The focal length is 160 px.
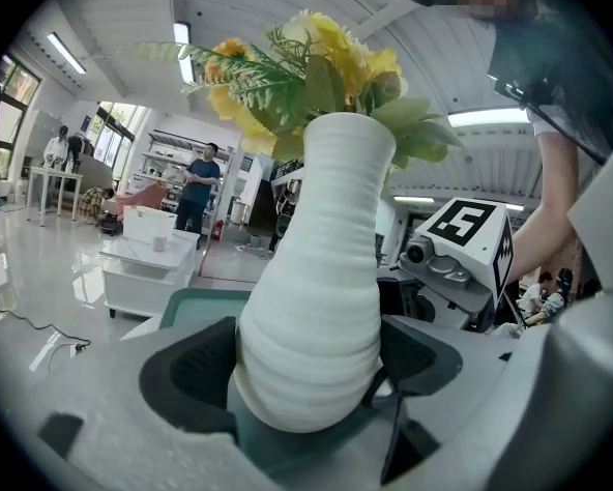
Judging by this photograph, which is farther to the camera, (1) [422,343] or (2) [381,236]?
(2) [381,236]

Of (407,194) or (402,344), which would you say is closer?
(402,344)

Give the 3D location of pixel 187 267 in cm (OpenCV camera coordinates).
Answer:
(-100.6, 19.3, 114.5)

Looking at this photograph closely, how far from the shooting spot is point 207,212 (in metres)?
2.838

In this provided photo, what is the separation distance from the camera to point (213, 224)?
3.058 m

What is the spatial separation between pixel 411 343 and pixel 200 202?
2.730 metres

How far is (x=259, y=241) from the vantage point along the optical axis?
3.862 metres

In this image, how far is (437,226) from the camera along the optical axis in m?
0.137

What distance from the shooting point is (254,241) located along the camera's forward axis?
12.576 feet

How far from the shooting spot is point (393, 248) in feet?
17.308

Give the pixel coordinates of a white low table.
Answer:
[150, 263]

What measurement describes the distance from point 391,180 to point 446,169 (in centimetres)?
168.6

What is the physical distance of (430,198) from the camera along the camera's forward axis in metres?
3.239

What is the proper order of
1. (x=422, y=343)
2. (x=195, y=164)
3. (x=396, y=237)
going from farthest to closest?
(x=396, y=237) → (x=195, y=164) → (x=422, y=343)

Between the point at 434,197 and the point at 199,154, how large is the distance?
5569 mm

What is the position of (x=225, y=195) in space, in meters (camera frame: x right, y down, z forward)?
(-1.871, -1.148, 3.273)

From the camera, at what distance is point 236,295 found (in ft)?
0.804

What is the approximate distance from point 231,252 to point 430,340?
3089 millimetres
